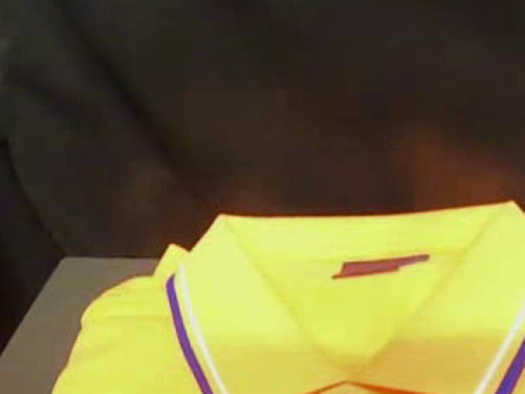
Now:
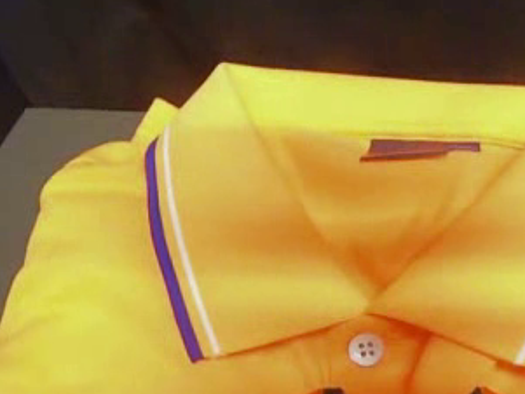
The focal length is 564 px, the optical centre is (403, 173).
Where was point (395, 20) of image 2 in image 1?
[395, 156]
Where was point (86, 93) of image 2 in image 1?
[114, 239]
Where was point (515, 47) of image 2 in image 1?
[510, 168]
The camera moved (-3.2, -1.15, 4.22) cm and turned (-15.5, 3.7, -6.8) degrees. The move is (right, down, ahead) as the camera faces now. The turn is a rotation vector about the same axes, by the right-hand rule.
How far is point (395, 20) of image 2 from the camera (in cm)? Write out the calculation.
Match in image 1: (395, 156)
Lens distortion: too large to triangulate
Depth by eye ≈ 65.4 cm
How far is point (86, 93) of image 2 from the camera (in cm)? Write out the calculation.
Match in image 1: (114, 239)
Lens distortion: too large to triangulate
Depth by eye ≈ 70.3 cm
